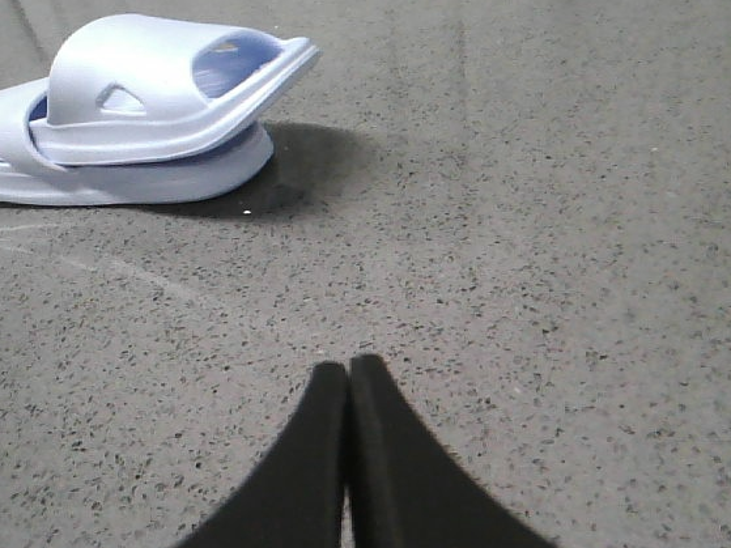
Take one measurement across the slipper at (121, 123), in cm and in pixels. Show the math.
Actual size ≈ 10.2 cm
Endpoints: (119, 16), (124, 202)
Size in pixels = √((124 - 119)² + (202 - 16)²) = 186 px
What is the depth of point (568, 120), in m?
0.36
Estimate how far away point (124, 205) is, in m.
0.38
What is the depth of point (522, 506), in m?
0.20
